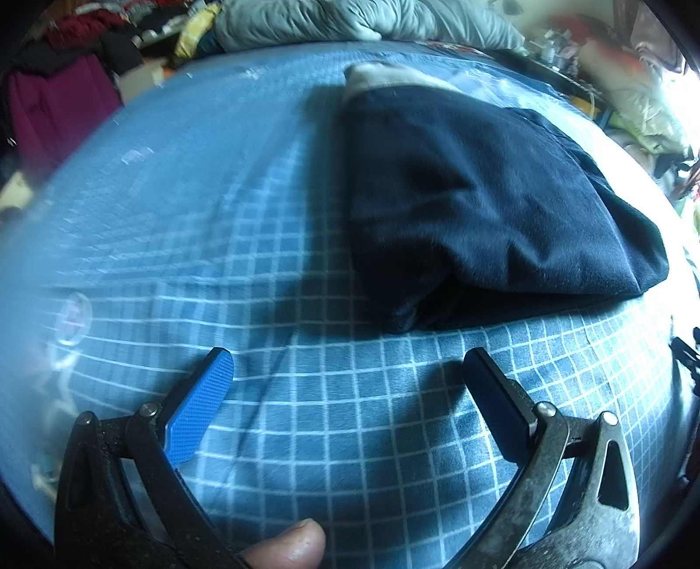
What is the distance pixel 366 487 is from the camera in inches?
3.68

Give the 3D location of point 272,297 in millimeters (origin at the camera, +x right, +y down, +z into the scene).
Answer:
(-41, 9, 144)

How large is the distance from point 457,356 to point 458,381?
0.013m

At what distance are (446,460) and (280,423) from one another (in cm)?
7.8

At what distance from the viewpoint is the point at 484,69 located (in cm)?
56.9

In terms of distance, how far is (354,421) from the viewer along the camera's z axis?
110 millimetres

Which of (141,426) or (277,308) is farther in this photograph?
(277,308)

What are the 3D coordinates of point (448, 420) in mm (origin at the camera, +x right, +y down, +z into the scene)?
(47, 65, 109)

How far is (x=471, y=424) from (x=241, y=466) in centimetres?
11.0

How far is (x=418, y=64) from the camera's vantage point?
0.514 metres

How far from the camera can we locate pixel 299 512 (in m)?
0.086

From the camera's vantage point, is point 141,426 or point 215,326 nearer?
point 141,426

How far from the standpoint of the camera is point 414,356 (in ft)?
0.415

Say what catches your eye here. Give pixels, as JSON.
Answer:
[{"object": "dark navy garment", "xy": [481, 197]}, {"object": "blue checked bedsheet", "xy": [218, 218]}]

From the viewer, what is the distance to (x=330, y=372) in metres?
0.123

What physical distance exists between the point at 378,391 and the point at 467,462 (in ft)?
0.188

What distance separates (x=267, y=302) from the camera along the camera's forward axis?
0.468ft

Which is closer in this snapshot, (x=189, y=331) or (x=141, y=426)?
(x=141, y=426)
